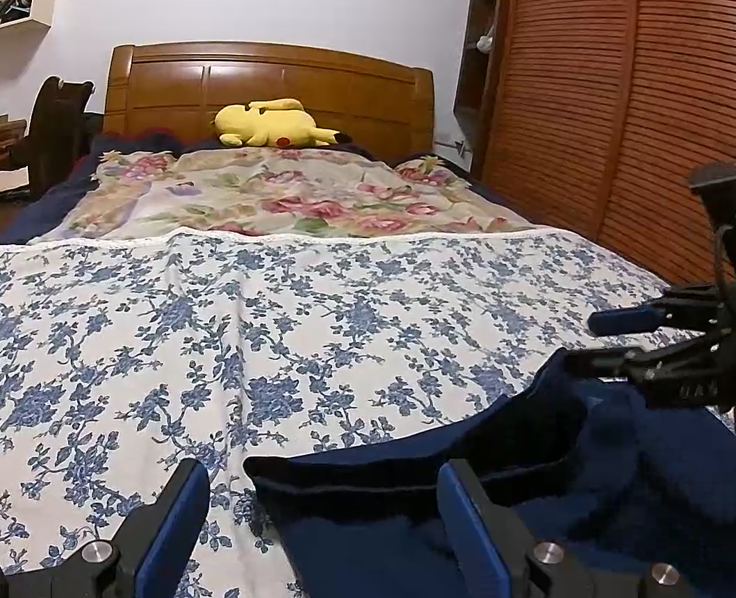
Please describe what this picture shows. The picture shows a bed with floral coverings and a yellow plush toy near its wooden headboard, with dark blue fabric and robotic grippers in the foreground.
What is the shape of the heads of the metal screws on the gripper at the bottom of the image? Round
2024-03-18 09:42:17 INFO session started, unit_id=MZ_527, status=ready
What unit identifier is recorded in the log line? MZ_527
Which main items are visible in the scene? Bed, floral covers, plush toy, dark blue fabric, grippers, slatted doors
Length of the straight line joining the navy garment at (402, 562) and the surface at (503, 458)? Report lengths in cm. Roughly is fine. approximately 10 centimetres
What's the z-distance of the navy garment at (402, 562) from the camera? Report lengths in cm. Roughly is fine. approximately 20 centimetres
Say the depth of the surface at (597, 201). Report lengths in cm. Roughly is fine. approximately 120 centimetres
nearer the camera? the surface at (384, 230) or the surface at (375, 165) the surface at (384, 230)
